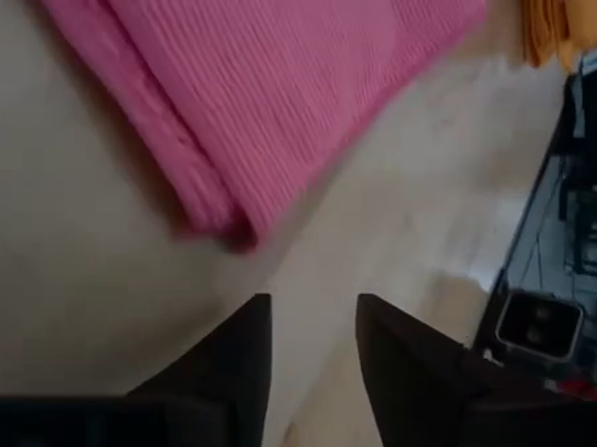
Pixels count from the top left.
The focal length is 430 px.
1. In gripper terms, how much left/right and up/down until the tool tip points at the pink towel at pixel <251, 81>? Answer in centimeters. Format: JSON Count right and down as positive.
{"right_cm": -1.7, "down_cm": -5.7}
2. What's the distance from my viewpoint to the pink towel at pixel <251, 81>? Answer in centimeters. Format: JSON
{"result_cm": 9.8}
